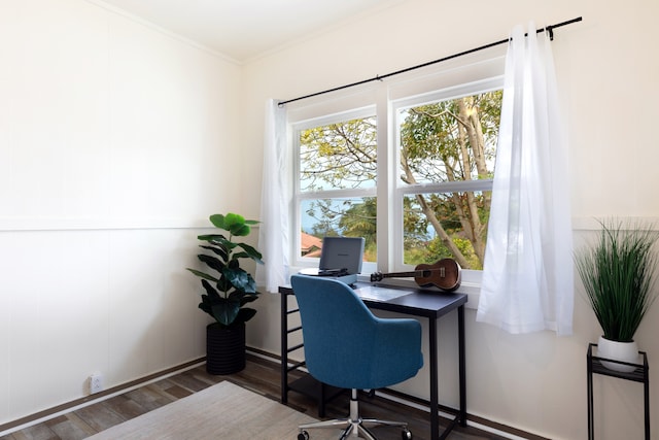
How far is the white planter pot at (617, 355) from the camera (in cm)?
157.7
